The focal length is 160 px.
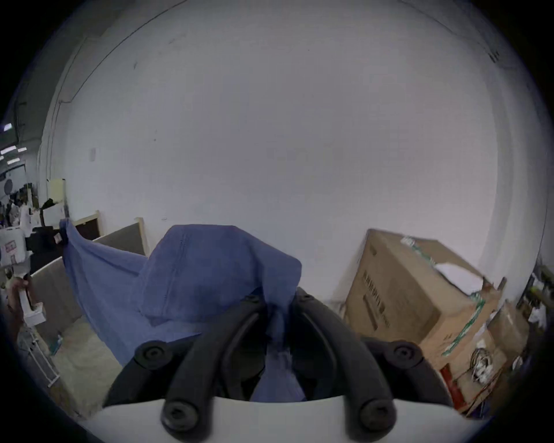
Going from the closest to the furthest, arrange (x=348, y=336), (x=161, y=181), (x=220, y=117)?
(x=348, y=336) < (x=220, y=117) < (x=161, y=181)

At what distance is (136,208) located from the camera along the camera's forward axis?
0.969 meters

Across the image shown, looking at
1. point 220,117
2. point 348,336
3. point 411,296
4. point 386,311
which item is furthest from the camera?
point 220,117

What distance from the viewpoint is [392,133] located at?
2.024ft

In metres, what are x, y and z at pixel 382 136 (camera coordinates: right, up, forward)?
(0.527, 0.425, 0.635)

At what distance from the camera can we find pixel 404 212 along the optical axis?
28.15 inches

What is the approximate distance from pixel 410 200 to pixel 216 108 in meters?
1.161

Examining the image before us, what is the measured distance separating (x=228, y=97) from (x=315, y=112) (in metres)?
0.462

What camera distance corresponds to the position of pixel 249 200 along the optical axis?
83.2 centimetres

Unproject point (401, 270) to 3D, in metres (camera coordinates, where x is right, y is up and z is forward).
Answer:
(0.439, -0.170, 0.453)

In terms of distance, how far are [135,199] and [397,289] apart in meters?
1.648

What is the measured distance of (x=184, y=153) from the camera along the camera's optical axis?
0.803 meters

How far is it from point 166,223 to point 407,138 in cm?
154.2

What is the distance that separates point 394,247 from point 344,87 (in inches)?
31.53

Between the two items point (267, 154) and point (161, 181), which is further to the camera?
point (161, 181)

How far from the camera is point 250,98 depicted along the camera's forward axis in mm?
676

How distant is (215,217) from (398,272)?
0.916m

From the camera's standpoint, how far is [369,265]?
28.30 inches

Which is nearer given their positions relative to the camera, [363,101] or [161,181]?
[363,101]

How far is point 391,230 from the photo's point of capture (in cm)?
75.4

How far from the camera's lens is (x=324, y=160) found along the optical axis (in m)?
0.725

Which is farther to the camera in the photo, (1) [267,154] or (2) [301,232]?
(2) [301,232]

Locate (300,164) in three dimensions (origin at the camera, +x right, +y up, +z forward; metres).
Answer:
(0.114, 0.274, 0.747)
